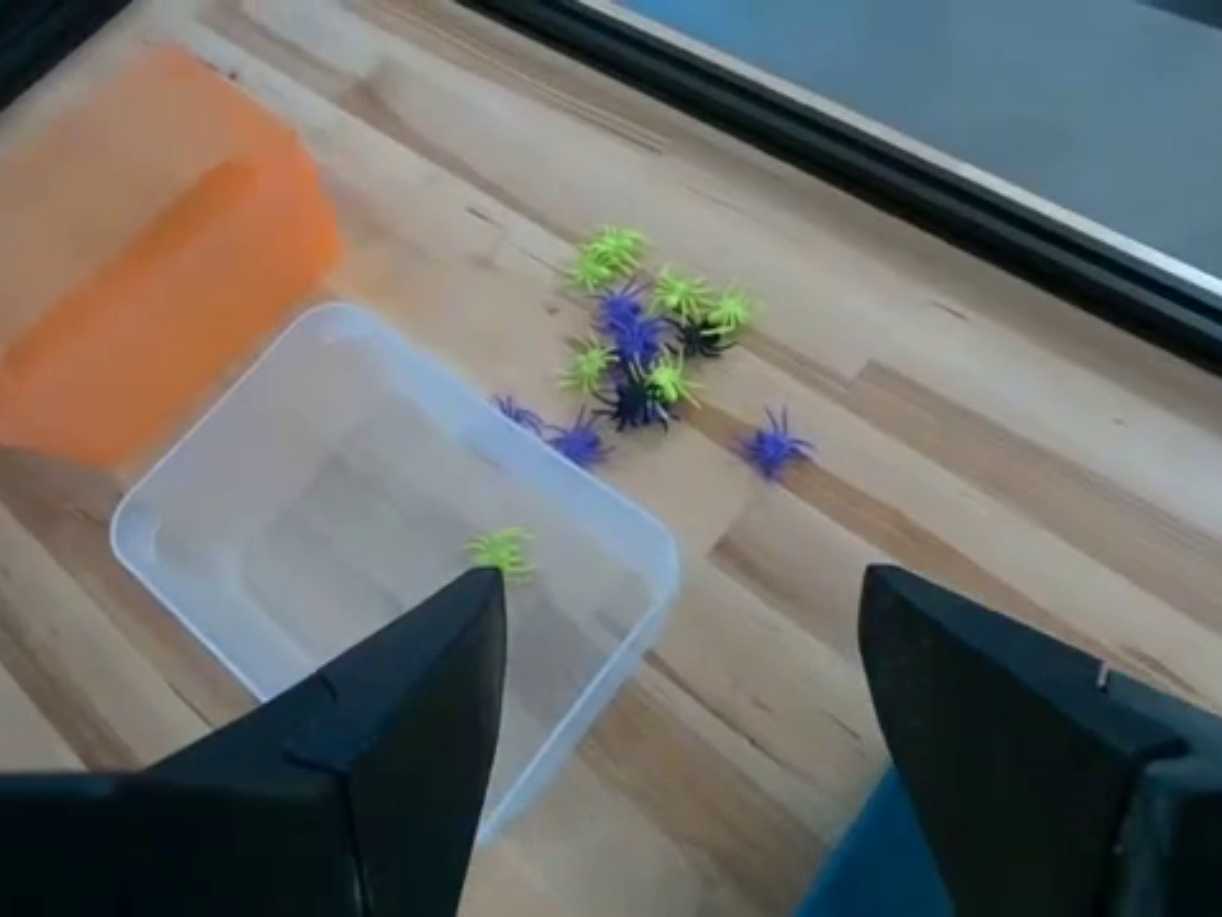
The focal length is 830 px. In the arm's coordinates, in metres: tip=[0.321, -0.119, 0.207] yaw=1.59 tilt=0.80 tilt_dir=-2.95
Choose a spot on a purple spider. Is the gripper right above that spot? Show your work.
Purple spider: at (772, 447)
Going straight down, the gripper lands at: (750, 750)
Offset right in the picture ≈ 0.017 m
Offset up in the picture ≈ 0.120 m
Picture right, in the arm's axes = (cos(yaw), sin(yaw)) = (cos(1.59), sin(1.59)) = (-0.019, 1.000)
Picture up, in the arm's axes = (-sin(yaw), cos(yaw)) = (-1.000, -0.019)
Move = offset right * picture right + offset up * picture up = 0.017 * (-0.019, 1.000) + 0.120 * (-1.000, -0.019) = (-0.120, 0.015) m
Goal = tip + move = (0.321, -0.119) + (-0.120, 0.015) = (0.201, -0.104) m
Distance to move = sqrt((-0.120)^2 + 0.015^2) = 0.121 m
Lined up (within 0.02 m)? 0.121 >= 0.02, so no
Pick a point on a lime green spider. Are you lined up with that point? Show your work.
Lime green spider: at (683, 291)
Going straight down, the gripper lands at: (750, 750)
Offset right in the picture ≈ -0.017 m
Offset up in the picture ≈ 0.198 m
Picture right, in the arm's axes = (cos(yaw), sin(yaw)) = (cos(1.59), sin(1.59)) = (-0.019, 1.000)
Picture up, in the arm's axes = (-sin(yaw), cos(yaw)) = (-1.000, -0.019)
Move = offset right * picture right + offset up * picture up = -0.017 * (-0.019, 1.000) + 0.198 * (-1.000, -0.019) = (-0.198, -0.021) m
Goal = tip + move = (0.321, -0.119) + (-0.198, -0.021) = (0.123, -0.140) m
Distance to move = sqrt((-0.198)^2 + (-0.021)^2) = 0.199 m
Lined up (within 0.02 m)? 0.199 >= 0.02, so no
